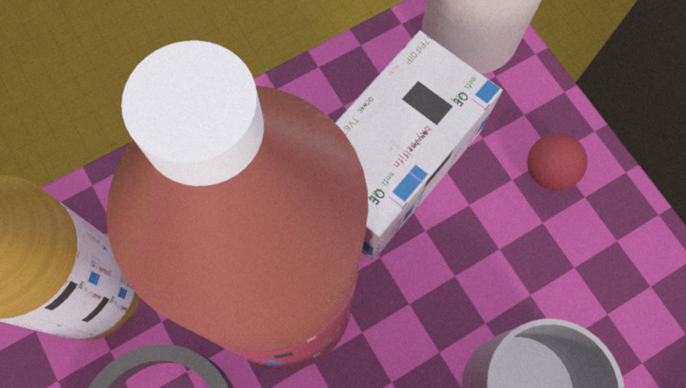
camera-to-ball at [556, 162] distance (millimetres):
437
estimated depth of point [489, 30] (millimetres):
439
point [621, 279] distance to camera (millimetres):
452
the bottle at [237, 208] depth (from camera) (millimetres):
171
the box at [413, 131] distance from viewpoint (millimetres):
406
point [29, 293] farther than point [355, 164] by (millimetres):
85
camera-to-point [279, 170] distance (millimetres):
175
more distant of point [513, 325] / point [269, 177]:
point [513, 325]
